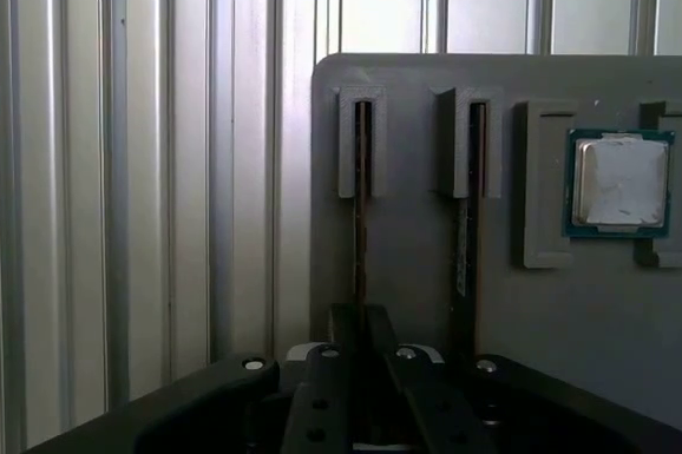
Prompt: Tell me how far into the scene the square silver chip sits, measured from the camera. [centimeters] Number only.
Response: 15.7

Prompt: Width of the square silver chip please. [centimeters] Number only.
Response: 3.3

